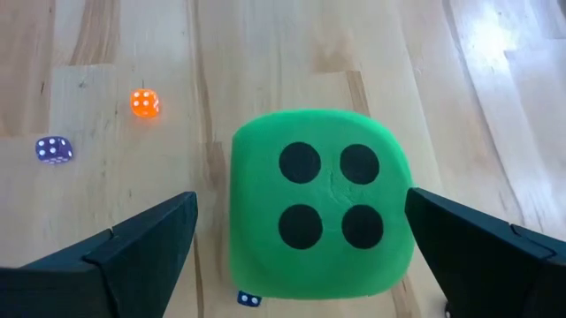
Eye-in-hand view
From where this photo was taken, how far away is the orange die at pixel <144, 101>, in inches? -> Approximately 7.2 inches.
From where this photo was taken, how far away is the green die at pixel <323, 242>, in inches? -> Approximately 4.4 inches.
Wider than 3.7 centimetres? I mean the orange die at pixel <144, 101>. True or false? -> False.
